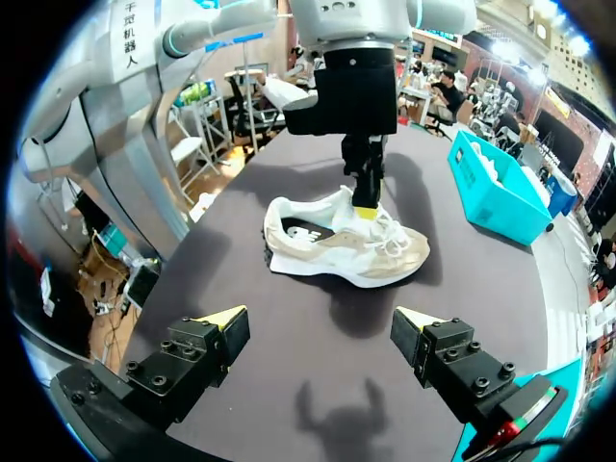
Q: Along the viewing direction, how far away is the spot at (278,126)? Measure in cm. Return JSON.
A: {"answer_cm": 157.4}
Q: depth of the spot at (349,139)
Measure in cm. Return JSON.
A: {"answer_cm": 16.5}
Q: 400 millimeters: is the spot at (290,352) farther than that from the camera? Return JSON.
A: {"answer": false}
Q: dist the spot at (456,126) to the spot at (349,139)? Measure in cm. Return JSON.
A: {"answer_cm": 491.5}
